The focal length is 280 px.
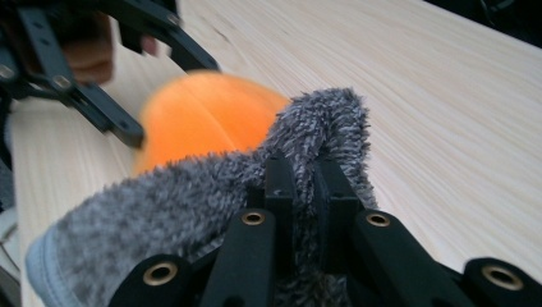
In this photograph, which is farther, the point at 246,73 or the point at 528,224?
the point at 246,73

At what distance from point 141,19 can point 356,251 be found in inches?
7.03

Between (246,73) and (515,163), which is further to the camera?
(246,73)

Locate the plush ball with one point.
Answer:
(205, 120)

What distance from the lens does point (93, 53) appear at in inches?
7.49

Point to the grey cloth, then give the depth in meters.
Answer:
(307, 147), 0.104 meters

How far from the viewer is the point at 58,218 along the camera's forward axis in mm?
217

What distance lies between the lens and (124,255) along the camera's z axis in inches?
3.18

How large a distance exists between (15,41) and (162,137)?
106mm

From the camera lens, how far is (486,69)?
34.0cm

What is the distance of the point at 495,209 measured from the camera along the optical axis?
219mm

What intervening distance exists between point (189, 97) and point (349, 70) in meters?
0.251

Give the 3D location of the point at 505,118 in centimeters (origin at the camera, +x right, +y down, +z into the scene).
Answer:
(24.3, -3.6, 28.5)

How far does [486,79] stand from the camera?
1.074ft

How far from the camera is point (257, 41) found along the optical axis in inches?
15.20

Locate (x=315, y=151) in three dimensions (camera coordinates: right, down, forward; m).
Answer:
(0.017, -0.001, 0.106)

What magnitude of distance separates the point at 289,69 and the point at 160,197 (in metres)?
0.282

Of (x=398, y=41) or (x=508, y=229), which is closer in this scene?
(x=508, y=229)

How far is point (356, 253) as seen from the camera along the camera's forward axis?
0.068 meters
